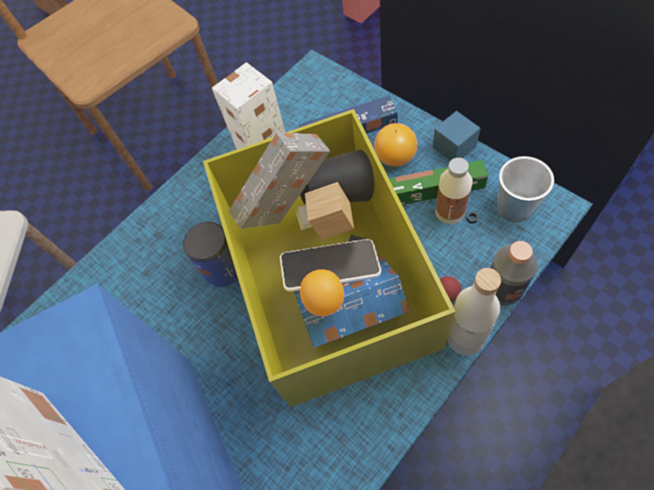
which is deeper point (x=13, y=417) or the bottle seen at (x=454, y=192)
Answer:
The bottle seen at (x=454, y=192)
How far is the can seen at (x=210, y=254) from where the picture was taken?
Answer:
86.5 cm
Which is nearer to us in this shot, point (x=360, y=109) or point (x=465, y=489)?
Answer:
Point (x=360, y=109)
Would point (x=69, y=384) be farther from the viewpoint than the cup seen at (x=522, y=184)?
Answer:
No
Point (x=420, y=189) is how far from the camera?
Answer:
96.0 cm
